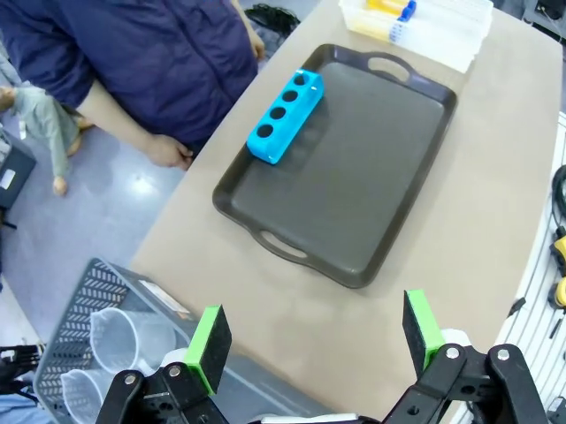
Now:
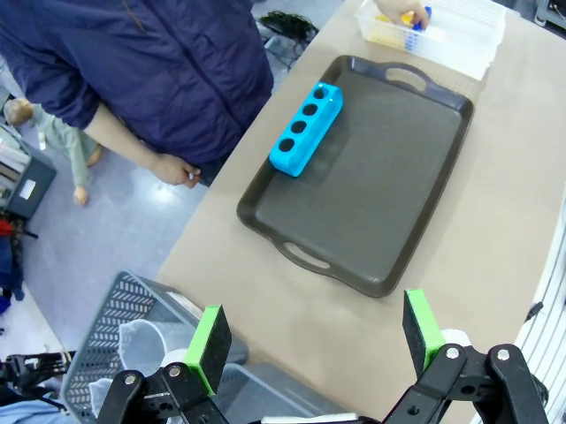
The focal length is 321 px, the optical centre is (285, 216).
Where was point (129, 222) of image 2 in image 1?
[107, 212]
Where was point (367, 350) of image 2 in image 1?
[345, 342]
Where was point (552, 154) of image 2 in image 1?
[536, 148]
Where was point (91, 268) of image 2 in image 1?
[68, 260]
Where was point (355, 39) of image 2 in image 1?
[339, 28]
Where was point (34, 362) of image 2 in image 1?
[10, 355]
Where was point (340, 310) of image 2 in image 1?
[317, 301]
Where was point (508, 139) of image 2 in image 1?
[492, 131]
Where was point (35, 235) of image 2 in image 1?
[14, 226]
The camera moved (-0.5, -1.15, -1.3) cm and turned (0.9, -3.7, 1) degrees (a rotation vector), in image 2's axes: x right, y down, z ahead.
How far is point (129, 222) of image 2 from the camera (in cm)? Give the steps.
Match in image 1: (107, 212)
Lens distortion: too large to triangulate
Estimated depth ≈ 178.0 cm
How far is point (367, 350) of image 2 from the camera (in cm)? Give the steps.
Match in image 1: (345, 342)
Lens distortion: too large to triangulate
Estimated depth ≈ 44.1 cm
